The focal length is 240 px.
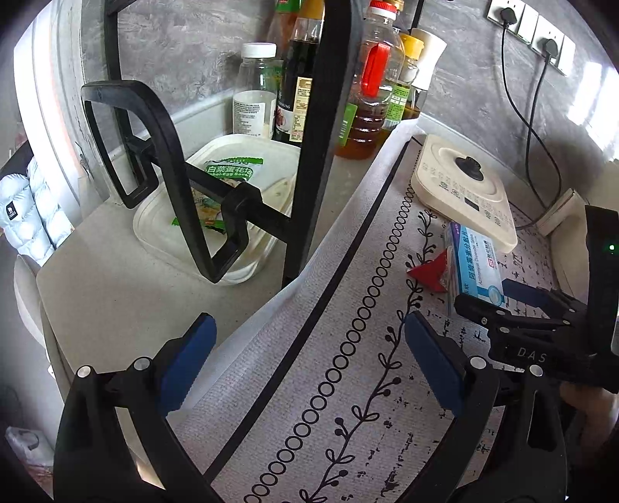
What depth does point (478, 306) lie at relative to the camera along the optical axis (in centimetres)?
14.1

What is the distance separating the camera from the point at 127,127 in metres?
0.15

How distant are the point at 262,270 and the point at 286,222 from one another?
0.07m

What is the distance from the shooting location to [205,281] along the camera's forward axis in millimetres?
165

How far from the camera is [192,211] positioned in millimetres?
84

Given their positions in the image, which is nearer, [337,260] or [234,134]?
[337,260]

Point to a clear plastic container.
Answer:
(162,228)

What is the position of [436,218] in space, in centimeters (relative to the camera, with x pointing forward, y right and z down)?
(25.5, 15.2, -3.6)

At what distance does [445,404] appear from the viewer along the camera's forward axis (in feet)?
0.20

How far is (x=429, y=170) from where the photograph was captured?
26.7cm

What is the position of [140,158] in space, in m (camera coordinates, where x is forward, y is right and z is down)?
(0.144, -0.133, -0.071)

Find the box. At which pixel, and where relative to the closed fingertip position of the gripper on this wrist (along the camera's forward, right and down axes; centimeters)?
(474, 262), offset (6.1, 16.2, -2.0)

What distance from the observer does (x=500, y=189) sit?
0.30 meters

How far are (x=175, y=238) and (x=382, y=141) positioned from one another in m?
0.30

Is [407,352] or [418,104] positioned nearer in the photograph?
[407,352]

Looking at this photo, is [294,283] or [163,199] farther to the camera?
[163,199]

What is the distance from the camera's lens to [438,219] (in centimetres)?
25.5

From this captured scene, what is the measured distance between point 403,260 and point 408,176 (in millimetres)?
151

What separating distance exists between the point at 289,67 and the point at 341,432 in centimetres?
33.6

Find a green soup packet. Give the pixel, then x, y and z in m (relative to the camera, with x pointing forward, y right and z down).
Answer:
(228,170), at (0.192, -0.070, -0.068)

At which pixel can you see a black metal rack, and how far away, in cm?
(313, 135), 7.2 cm
